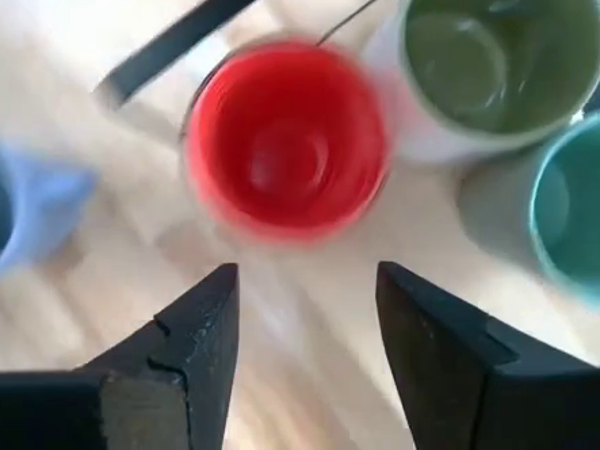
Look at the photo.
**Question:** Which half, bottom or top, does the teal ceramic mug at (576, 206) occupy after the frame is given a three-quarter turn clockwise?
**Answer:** Top.

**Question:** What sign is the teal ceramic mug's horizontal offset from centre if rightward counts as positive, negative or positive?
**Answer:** Positive.

